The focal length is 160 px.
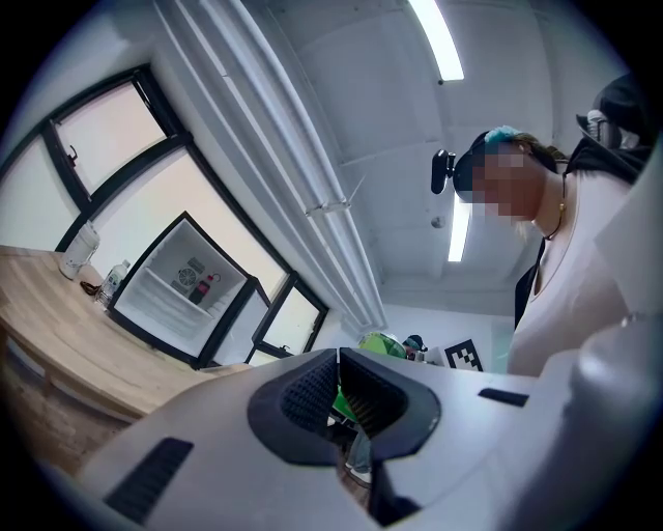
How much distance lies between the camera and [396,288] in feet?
10.61

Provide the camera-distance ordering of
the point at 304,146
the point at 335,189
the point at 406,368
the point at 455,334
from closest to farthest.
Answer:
the point at 406,368, the point at 304,146, the point at 335,189, the point at 455,334

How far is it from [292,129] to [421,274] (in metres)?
3.34

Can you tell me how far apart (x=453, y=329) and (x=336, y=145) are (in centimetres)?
339.3

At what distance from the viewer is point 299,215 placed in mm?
1401

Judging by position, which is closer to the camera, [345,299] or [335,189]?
[335,189]

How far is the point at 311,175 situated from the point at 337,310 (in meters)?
1.86

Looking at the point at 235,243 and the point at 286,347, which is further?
the point at 286,347

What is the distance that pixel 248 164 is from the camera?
3.231 feet

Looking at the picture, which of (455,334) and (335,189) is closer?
(335,189)

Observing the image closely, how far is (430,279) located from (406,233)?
1.24 metres

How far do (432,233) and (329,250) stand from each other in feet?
6.06

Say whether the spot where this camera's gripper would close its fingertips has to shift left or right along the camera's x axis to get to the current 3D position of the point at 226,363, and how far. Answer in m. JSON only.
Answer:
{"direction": "left", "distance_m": 0.536}

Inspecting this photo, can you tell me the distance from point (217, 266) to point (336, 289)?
1.57 meters

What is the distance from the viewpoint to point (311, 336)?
6.965ft

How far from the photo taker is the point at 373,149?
1676mm

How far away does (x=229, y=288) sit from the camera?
0.68 metres

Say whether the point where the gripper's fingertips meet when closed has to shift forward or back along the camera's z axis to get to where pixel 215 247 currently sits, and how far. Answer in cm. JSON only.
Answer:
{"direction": "forward", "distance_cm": 45.2}

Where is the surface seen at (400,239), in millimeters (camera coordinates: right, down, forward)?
(1208, -513, 2665)

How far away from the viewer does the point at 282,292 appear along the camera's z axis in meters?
1.62

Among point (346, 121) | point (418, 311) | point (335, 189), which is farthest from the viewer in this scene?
point (418, 311)

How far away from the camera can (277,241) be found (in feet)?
4.76

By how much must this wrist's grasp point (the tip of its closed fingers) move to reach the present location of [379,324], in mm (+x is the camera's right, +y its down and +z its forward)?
(855, 1004, 2644)

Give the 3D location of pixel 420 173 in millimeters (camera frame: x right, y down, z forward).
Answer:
(1126, -1220, 1699)

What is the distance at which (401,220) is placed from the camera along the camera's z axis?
7.778ft

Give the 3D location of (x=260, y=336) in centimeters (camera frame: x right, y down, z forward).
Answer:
(-71.0, 67.5, 137.1)

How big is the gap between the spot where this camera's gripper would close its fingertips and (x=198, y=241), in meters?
0.74
